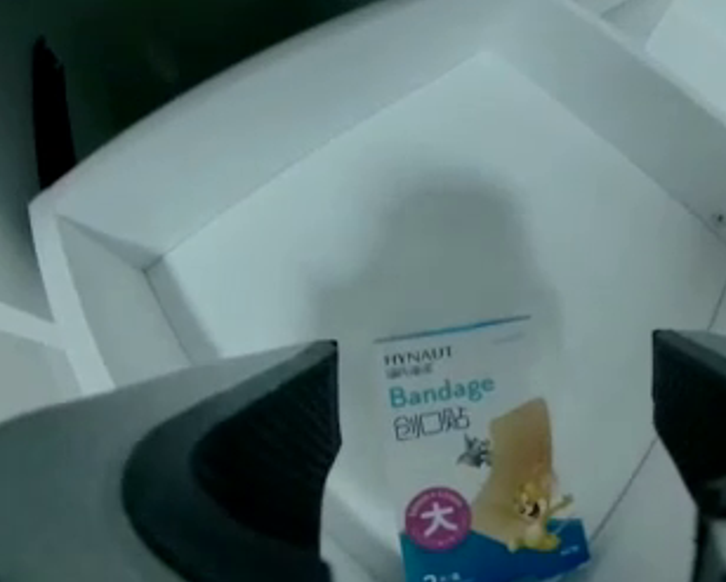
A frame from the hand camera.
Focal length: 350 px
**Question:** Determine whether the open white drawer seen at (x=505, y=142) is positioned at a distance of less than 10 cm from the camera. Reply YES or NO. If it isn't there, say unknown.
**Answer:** NO

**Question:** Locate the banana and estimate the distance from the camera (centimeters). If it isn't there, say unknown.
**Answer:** unknown

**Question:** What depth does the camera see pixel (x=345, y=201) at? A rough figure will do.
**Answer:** About 22 cm

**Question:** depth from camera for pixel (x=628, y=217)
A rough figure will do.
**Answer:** About 20 cm

